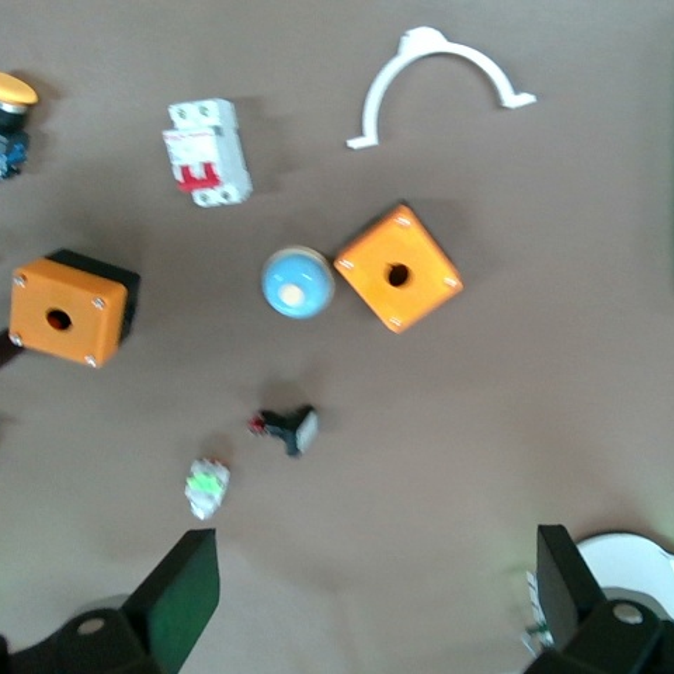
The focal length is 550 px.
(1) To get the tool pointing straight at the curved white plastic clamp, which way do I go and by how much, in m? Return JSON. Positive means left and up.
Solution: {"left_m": -0.022, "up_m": 0.259}
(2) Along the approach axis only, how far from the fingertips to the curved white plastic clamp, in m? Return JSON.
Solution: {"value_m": 0.285}
